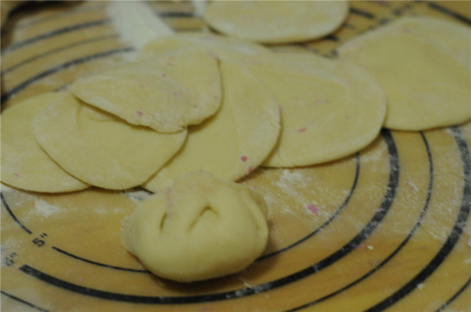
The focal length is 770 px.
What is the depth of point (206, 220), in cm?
25.1
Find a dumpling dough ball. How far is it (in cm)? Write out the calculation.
Position in the image: (198, 228)
Edge pixels: (122, 240), (265, 218)
Size in pixels = √((265 - 122)² + (240 - 218)²) = 145 px
Physical size ≈ 4.7 cm
Depth = focal length × physical size / size in pixels = 770 × 4.7 / 145 = 25.0 cm
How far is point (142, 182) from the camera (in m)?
0.284
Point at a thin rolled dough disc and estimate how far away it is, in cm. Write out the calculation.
Position in the image: (102, 145)
Edge pixels: (32, 124), (164, 162)
Size in pixels = √((164 - 32)² + (162 - 124)²) = 137 px
Physical size ≈ 5.1 cm
Depth = focal length × physical size / size in pixels = 770 × 5.1 / 137 = 28.7 cm
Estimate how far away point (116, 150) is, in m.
0.287
